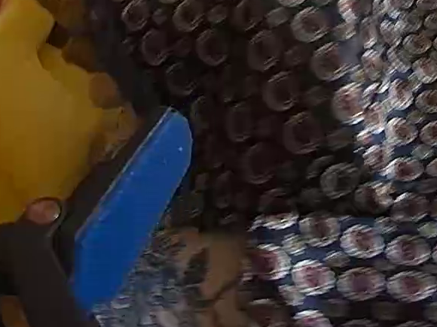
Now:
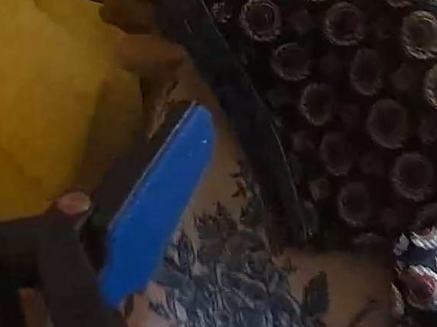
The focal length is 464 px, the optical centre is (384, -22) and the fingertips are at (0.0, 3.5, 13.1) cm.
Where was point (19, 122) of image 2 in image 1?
[27, 160]
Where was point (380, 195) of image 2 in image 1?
[236, 182]
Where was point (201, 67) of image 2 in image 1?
[122, 90]
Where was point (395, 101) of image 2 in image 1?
[246, 105]
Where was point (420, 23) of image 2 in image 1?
[261, 42]
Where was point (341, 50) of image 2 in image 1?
[214, 68]
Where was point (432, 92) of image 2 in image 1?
[271, 96]
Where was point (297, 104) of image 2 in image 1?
[189, 113]
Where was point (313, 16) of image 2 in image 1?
[190, 42]
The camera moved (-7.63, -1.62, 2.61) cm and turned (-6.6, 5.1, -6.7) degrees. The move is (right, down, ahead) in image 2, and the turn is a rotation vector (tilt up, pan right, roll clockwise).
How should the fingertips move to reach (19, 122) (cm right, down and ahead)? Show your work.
In image 1: (27, 160)
Lens distortion: too large to triangulate
Estimated depth ~ 21.1 cm
Right of the camera ~ -22.8 cm
Down from the camera ~ 9.0 cm
From the fingertips = (right, down, depth) - fingertips = (-22.8, 9.0, 21.1) - (0.0, 3.5, 13.1) = (-22.8, 5.5, 8.0) cm
Would closing now pinch that exact spot? no
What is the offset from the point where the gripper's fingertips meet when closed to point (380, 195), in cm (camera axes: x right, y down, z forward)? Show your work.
In image 1: (236, 182)
Lens distortion: too large to triangulate
Estimated depth ~ 13.7 cm
Right of the camera ~ -0.1 cm
Down from the camera ~ 7.0 cm
From the fingertips = (right, down, depth) - fingertips = (-0.1, 7.0, 13.7) - (0.0, 3.5, 13.1) = (-0.1, 3.5, 0.6) cm
Would closing now pinch that exact spot? no
